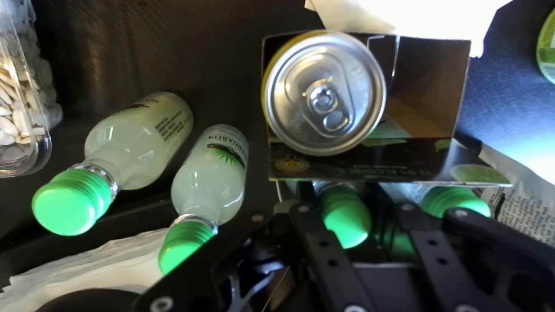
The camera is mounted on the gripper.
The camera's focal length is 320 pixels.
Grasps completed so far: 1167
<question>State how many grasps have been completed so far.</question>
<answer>1167 grasps</answer>
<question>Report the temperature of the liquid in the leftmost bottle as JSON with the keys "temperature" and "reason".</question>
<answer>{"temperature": null, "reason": "A photo can't show how warm or cold the liquid is."}</answer>
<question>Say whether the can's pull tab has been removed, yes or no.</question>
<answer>No, it's still attached.</answer>
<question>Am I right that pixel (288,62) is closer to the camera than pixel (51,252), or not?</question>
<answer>yes</answer>
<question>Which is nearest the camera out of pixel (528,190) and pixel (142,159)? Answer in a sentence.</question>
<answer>Looking at pixel (528,190) and pixel (142,159), what sits nearer the lens is pixel (142,159).</answer>
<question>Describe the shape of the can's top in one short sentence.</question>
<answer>The top of the can is round.</answer>
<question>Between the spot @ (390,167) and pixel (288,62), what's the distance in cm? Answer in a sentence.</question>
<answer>The distance from the spot @ (390,167) to pixel (288,62) is 7.2cm.</answer>
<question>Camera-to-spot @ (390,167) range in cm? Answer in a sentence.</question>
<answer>From where the picture was taken, the spot @ (390,167) is about 15.9cm away.</answer>
